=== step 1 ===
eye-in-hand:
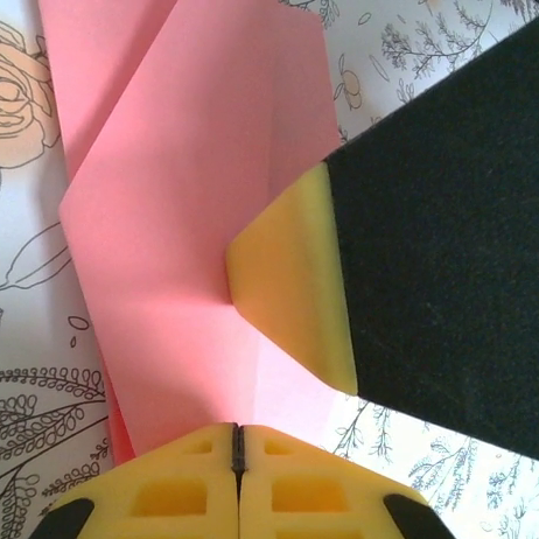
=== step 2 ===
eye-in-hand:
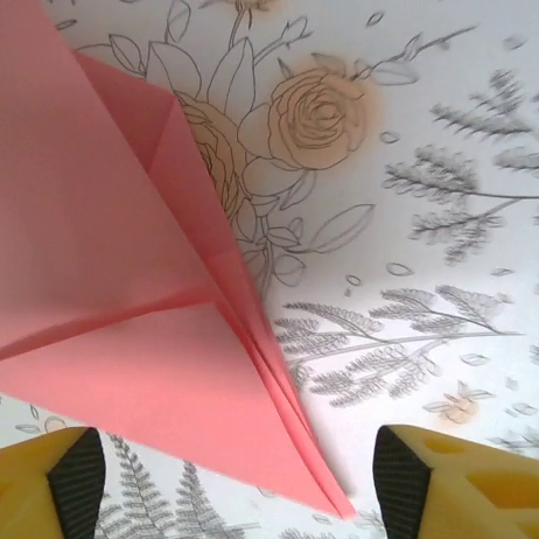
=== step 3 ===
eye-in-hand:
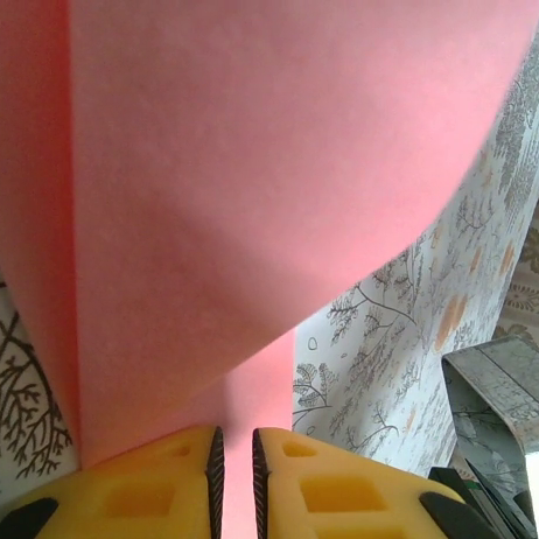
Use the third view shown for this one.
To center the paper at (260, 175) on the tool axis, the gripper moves 0.004 m right and 0.054 m up.
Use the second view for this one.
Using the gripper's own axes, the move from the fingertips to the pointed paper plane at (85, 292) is 0.044 m left, 0.011 m up and 0.049 m forward.
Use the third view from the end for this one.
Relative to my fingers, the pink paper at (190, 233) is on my left.
